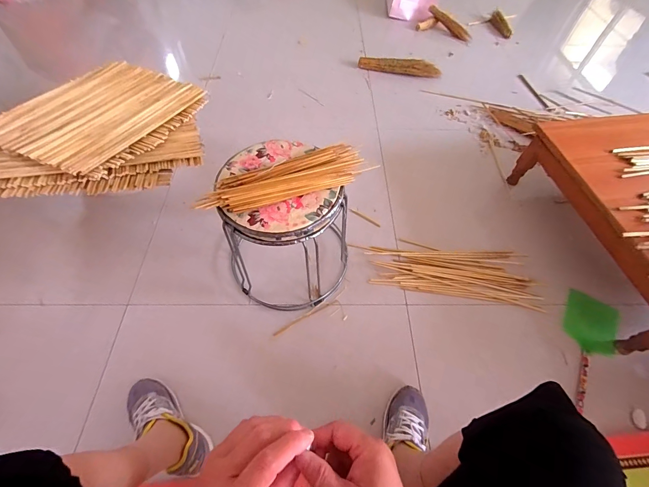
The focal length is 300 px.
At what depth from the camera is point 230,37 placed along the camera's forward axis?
1.611 meters

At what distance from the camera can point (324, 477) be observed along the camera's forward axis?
0.833 feet

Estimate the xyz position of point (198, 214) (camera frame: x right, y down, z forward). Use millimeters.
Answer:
(-407, -95, 985)

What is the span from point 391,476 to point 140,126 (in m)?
1.092

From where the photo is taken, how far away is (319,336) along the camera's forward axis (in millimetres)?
820

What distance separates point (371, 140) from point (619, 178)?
31.19 inches

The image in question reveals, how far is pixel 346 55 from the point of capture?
1638 millimetres

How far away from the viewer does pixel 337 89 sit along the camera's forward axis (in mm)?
1450

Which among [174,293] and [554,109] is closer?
[174,293]

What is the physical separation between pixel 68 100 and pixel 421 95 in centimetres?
139.7

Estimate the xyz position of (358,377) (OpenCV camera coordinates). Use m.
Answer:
(0.086, 0.339, 0.769)

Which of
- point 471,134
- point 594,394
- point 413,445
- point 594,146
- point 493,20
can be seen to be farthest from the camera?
point 493,20

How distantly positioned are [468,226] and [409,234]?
0.628 feet

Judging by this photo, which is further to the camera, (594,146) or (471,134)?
(471,134)

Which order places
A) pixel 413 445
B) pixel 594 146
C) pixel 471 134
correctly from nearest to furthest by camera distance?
1. pixel 413 445
2. pixel 594 146
3. pixel 471 134

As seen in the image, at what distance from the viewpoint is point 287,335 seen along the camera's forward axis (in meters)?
0.814

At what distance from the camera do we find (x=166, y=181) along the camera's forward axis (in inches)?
35.65

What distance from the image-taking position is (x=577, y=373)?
2.502ft

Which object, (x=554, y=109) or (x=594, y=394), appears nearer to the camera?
(x=594, y=394)

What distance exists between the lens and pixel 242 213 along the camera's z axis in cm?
62.4

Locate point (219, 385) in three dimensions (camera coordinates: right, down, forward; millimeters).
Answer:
(-259, 353, 753)

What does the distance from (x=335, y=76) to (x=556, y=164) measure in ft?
3.467

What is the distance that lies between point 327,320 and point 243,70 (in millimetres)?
1348
